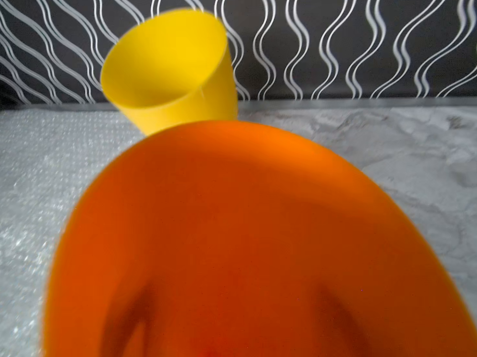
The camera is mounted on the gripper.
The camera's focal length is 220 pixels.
[INFO] the bubble wrap at pixel column 9, row 190 fingertip range: 41.7 centimeters.
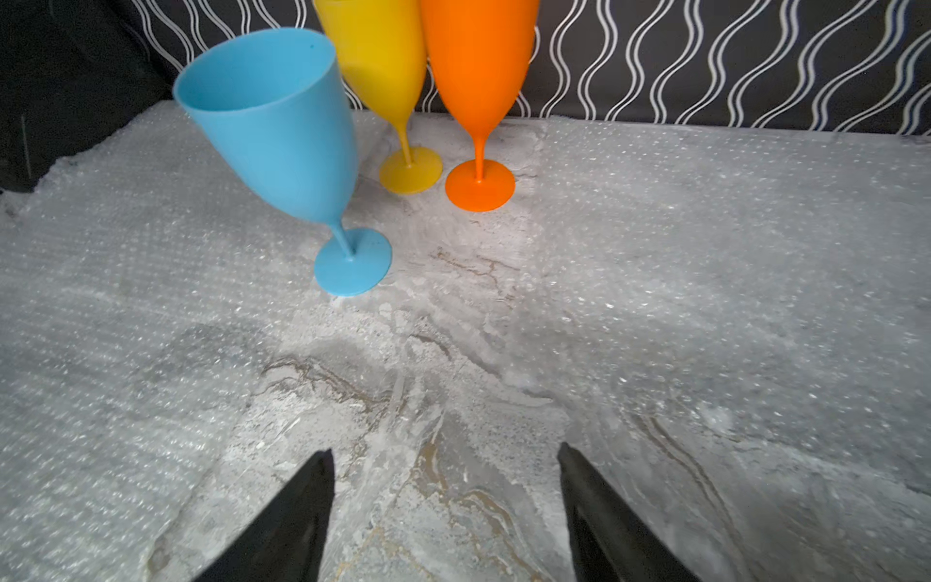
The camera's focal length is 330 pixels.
[INFO] the bubble wrap sheet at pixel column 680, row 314 fingertip range: 24.8 centimeters.
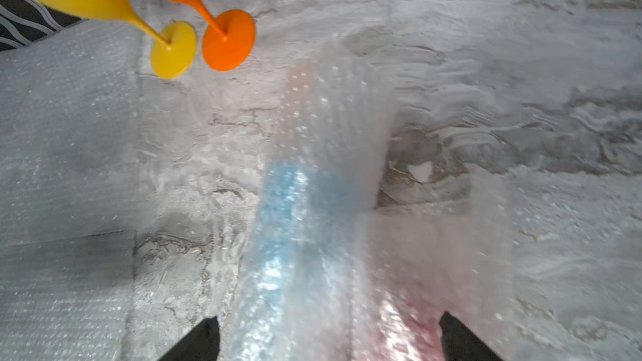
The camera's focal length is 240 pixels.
[INFO] the bubble wrap at pixel column 64, row 284 fingertip range: 41.0 centimeters.
